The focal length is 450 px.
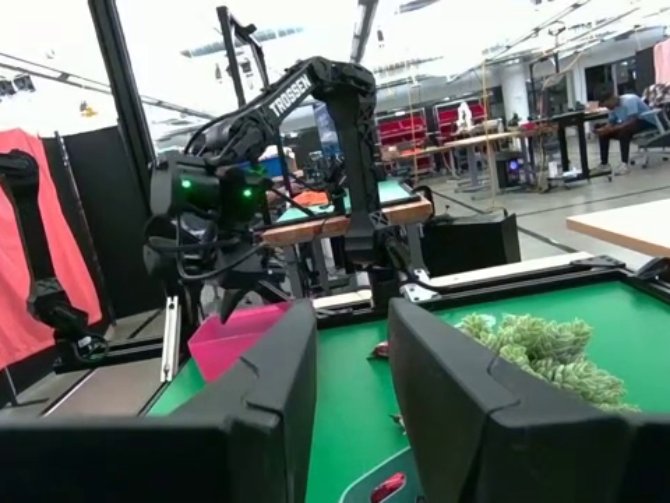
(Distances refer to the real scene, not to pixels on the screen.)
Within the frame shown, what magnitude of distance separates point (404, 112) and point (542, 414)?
5265mm

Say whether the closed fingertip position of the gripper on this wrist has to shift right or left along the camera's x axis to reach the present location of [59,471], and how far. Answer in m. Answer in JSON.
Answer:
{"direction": "left", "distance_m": 0.025}

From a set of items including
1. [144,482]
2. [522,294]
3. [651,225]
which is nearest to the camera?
[144,482]

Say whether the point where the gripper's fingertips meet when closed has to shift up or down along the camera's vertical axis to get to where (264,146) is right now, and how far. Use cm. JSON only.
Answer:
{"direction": "up", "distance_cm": 15.0}

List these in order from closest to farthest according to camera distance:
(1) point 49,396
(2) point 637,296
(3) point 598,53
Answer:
(2) point 637,296
(1) point 49,396
(3) point 598,53

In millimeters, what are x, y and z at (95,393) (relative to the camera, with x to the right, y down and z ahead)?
(-1520, 900, 2770)

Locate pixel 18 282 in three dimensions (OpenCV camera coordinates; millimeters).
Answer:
(-2103, 210, 2861)

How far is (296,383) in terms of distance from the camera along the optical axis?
6.7 centimetres

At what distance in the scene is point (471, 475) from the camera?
2.58 inches

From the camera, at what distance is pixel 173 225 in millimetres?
536

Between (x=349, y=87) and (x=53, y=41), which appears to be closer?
(x=349, y=87)

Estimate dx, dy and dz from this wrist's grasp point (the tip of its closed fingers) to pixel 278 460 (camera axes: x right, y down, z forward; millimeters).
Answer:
(-10, 7, -57)

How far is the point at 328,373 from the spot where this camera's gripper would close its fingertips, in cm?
53.4

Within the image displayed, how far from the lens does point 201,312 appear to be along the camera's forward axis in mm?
835

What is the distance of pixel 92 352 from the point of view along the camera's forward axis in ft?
2.860

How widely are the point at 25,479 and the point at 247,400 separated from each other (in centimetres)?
3.0

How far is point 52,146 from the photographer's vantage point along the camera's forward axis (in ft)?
11.480

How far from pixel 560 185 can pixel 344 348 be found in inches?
195.66

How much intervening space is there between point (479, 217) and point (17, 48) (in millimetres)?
3572

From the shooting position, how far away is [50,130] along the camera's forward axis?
3652mm

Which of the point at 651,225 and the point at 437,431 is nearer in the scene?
the point at 437,431

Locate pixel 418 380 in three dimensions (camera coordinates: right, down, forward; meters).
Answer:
(0.015, 0.024, 0.084)

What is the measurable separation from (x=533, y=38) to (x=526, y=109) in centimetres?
72.1

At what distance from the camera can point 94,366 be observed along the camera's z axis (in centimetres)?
85.5

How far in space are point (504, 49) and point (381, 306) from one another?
4.972m

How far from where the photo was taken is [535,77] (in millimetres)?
4936

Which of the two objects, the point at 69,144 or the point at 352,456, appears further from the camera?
the point at 69,144
